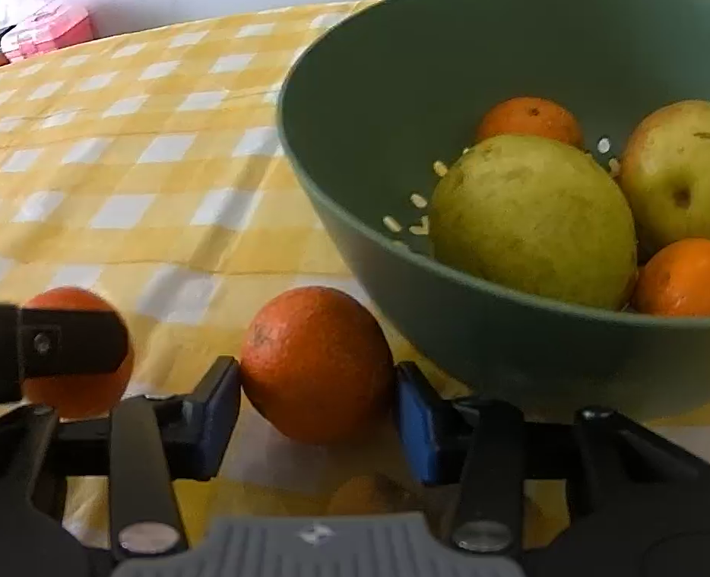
If I'm looking through this camera, how far away is pixel (191, 250)? Answer in a sentence.
Answer:
Pixel (191, 250) is at a depth of 24.3 centimetres.
Compare pixel (529, 126) with pixel (594, 264): which one is closer to the camera? Answer in a sentence.
Answer:
Of pixel (529, 126) and pixel (594, 264), the lower depth value goes to pixel (594, 264).
Which of these two is further from the camera: pixel (48, 61), pixel (245, 210)? Answer in a sentence.
Answer:
Seen from the camera, of pixel (48, 61) and pixel (245, 210) the further one is pixel (48, 61).
please estimate depth for pixel (34, 109)
Answer in a sentence.
Answer:
Seen from the camera, pixel (34, 109) lies at a depth of 40.3 centimetres.
